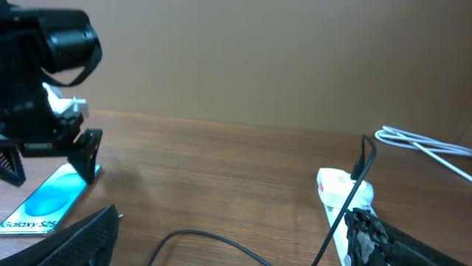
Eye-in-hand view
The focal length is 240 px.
Question: What is the distance between the camera and the phone located at [40, 205]? Answer in cm. Just the number.
Answer: 32.6

Question: How far away from the fingertips is the socket located at [335, 193]? Answer in cm. Just the number.
Answer: 27.8

Question: How far to the side of the end effector does the phone located at [40, 205] lie? Answer in cm. Just the number. Count right as positive.
Answer: -26.7

